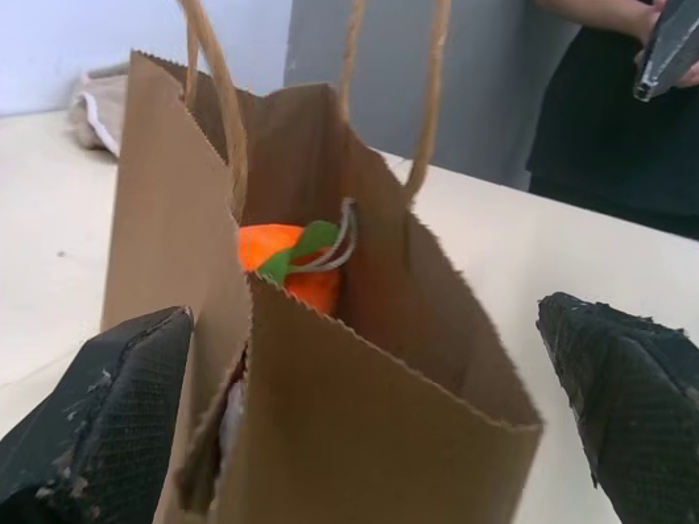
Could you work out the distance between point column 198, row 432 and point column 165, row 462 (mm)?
7 millimeters
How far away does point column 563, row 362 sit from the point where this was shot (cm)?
9.3 centimeters
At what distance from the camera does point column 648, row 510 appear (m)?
0.071 meters
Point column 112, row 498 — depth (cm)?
6.3 centimeters
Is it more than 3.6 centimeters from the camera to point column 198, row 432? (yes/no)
yes
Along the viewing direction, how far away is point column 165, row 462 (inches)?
3.1 inches
